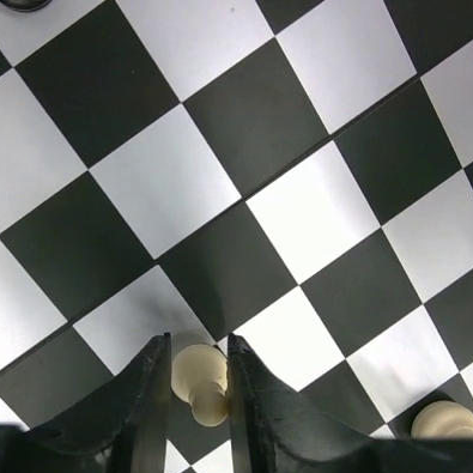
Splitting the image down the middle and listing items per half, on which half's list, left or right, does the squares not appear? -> right
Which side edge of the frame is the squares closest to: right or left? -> left
